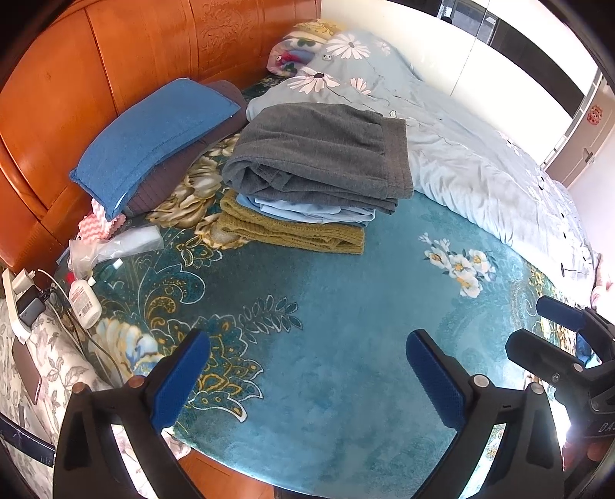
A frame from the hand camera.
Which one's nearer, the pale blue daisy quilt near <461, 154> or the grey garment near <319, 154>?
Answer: grey garment
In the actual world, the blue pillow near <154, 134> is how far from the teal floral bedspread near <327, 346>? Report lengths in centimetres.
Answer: 50.2
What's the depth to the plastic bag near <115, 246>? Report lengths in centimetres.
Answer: 33.0
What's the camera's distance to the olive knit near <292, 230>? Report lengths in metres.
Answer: 0.390
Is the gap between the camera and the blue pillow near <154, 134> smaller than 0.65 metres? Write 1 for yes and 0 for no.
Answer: 1
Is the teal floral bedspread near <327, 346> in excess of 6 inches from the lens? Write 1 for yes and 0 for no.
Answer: 1
